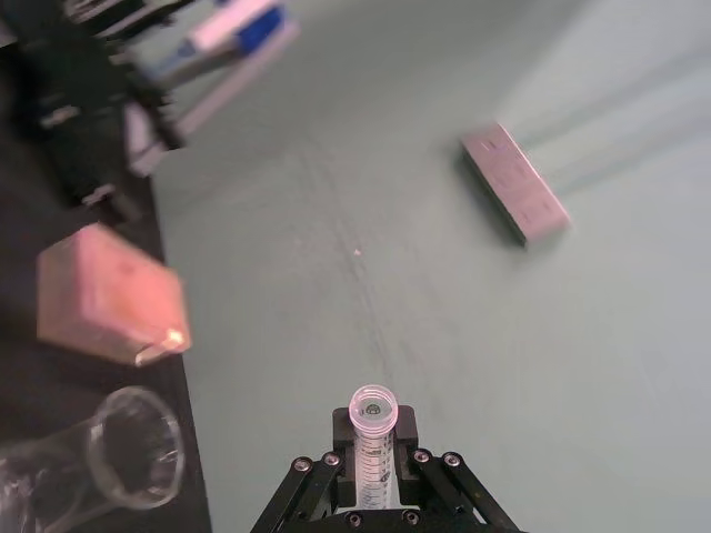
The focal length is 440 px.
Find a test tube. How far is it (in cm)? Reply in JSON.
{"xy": [373, 404], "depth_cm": 14.8}
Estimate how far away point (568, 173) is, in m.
0.830
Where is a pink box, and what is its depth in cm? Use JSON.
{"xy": [109, 302], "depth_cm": 33.2}
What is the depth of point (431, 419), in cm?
73.1
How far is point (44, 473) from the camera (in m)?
0.159
